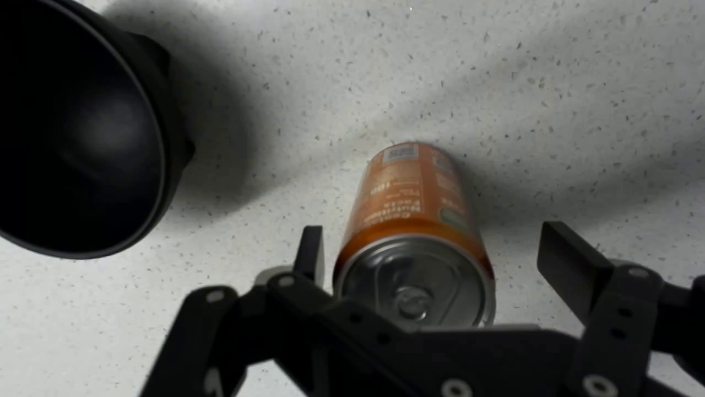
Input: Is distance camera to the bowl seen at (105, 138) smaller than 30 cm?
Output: yep
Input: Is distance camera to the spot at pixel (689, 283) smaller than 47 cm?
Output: yep
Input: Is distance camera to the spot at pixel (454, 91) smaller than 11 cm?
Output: nope
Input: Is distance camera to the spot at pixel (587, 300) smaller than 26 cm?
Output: yep
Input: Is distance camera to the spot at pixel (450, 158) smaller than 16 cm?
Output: nope
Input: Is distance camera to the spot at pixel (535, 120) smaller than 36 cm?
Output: yep
